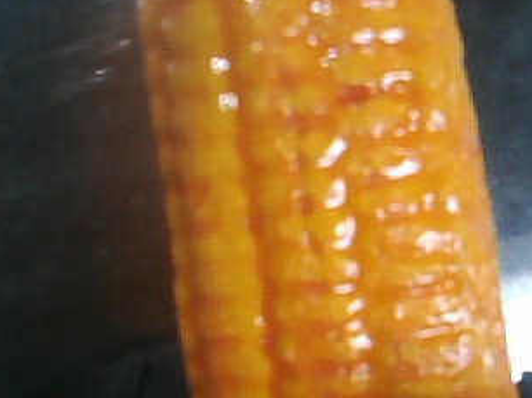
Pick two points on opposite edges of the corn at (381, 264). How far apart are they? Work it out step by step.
Real size ≈ 3.4 cm
Endpoints: (176, 291), (497, 250)
Size in pixels = sqrt((497 - 176)^2 + (291 - 250)^2) = 324 px
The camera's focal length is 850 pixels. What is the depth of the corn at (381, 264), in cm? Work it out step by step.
Distance = focal length * real size / size in pixels = 850 * 3.4 / 324 = 8.9 cm
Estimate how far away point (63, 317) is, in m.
0.13
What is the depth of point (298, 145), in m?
0.08
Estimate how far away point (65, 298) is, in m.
0.13
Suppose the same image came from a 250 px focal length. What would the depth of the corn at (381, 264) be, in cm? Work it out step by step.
Distance = focal length * real size / size in pixels = 250 * 3.4 / 324 = 2.6 cm
